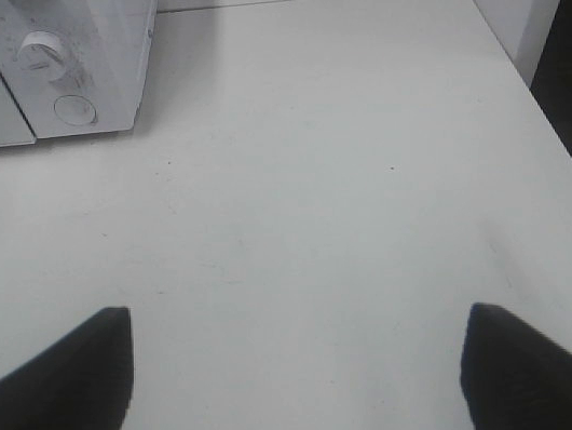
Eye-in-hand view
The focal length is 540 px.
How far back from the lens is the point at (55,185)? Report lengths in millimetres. Estimated at 503 mm.
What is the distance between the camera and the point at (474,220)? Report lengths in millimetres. Close to 437 mm.
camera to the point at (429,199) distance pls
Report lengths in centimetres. Around 45.5 cm.
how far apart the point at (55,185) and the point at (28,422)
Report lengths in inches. Approximately 18.3 in.
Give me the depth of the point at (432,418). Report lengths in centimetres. I'd estimate 33.8 cm.
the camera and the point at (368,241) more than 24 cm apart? yep
